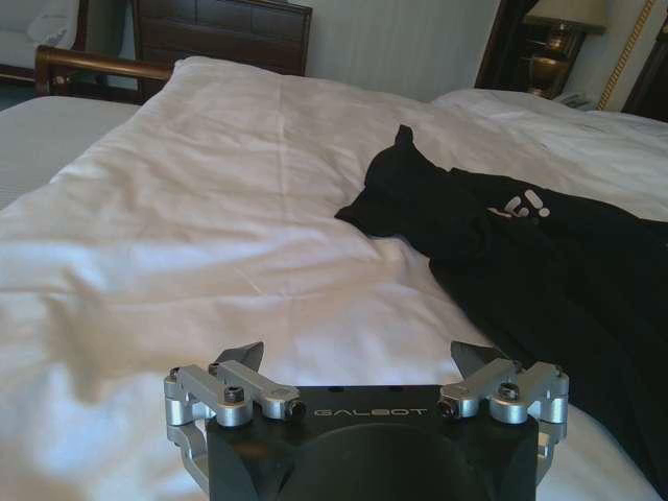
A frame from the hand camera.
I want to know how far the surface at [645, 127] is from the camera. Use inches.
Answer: About 63.2 inches from the camera.
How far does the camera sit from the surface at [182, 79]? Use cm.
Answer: It's about 119.8 centimetres away.
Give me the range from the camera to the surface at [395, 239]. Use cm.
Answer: 47.8 centimetres from the camera.
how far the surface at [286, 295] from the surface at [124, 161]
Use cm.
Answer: About 35.6 centimetres apart.
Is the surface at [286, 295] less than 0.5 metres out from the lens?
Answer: Yes
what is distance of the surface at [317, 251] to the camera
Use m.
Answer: 0.429 metres.
